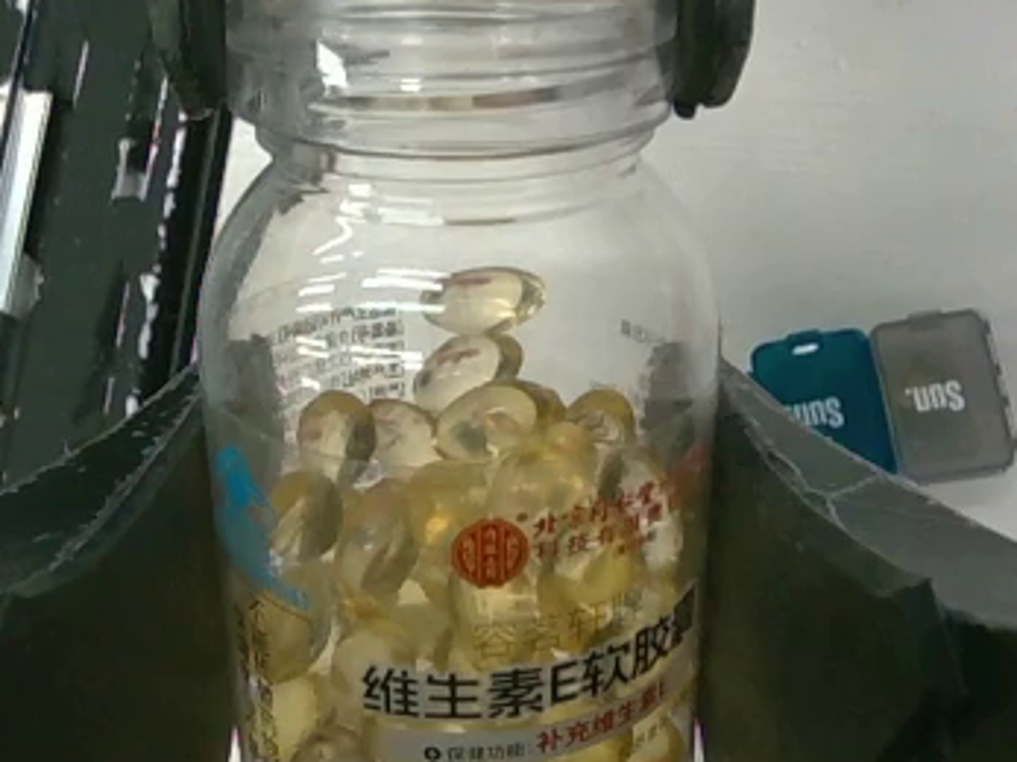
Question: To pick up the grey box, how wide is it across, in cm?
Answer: 2.6 cm.

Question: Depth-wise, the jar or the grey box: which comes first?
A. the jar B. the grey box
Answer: A

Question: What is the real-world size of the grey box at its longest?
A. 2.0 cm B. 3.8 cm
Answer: B

